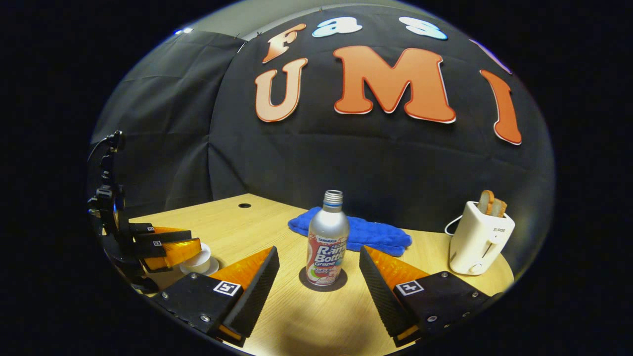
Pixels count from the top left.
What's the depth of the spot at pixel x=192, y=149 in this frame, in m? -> I'd estimate 0.708 meters.
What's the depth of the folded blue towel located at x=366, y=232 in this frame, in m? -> I'd estimate 0.451 meters.
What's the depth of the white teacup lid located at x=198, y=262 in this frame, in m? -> I'd estimate 0.183 meters.
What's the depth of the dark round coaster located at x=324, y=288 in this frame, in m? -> I'd estimate 0.240 meters.
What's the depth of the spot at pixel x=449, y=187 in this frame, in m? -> I'd estimate 0.348 meters.
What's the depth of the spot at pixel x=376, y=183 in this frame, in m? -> I'd estimate 0.462 meters.
